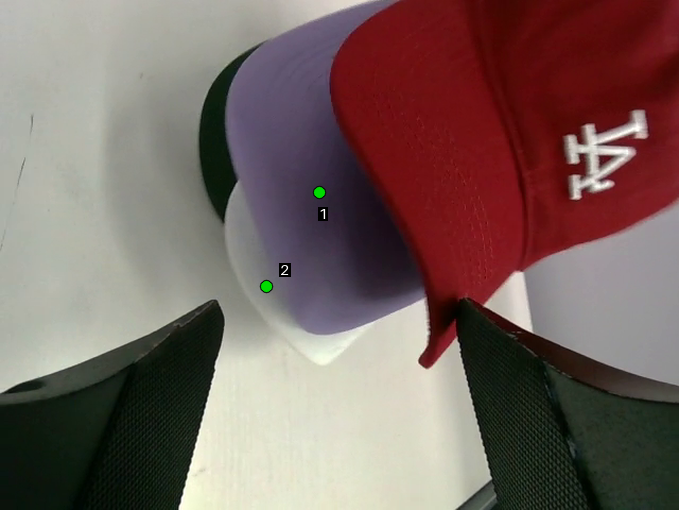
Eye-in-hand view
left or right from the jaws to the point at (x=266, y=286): Left.
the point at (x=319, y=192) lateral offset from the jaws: Left: 0.8 cm.
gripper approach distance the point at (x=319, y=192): 5.3 cm.
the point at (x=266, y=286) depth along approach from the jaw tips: 3.6 cm.
